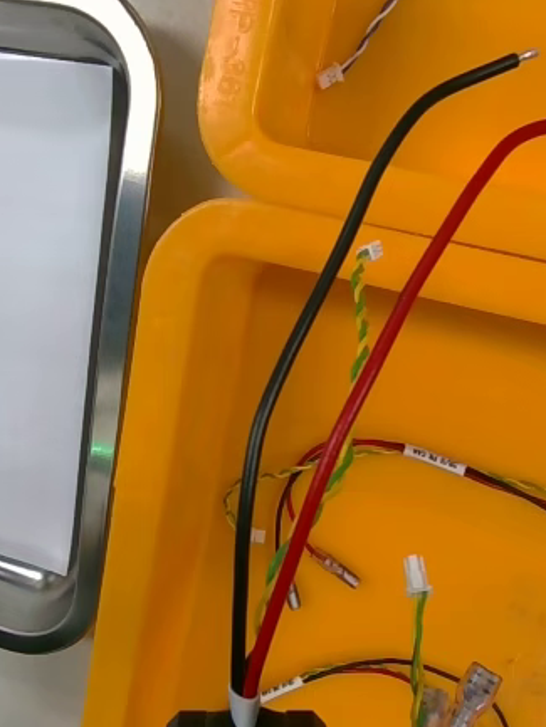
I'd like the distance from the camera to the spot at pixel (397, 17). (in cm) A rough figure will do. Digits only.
23

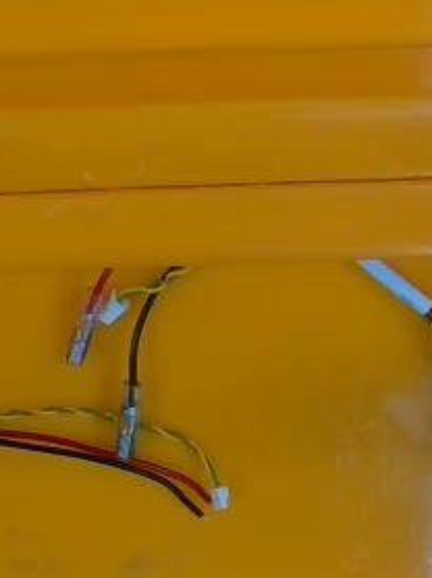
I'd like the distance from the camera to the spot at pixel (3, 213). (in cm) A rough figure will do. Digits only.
15

